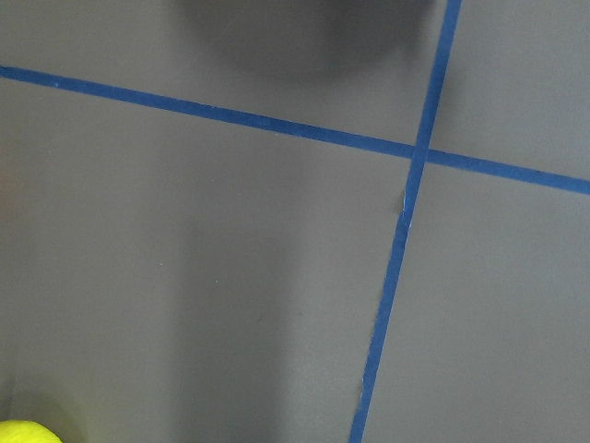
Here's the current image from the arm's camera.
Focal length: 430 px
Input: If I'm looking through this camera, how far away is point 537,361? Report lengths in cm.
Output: ~32 cm
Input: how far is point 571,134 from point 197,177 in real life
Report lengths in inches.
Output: ~11 in
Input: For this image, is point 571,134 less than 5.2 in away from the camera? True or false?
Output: false
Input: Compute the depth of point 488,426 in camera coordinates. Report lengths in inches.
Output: ~13 in
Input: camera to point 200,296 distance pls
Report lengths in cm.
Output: ~34 cm
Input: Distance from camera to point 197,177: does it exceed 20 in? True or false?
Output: false
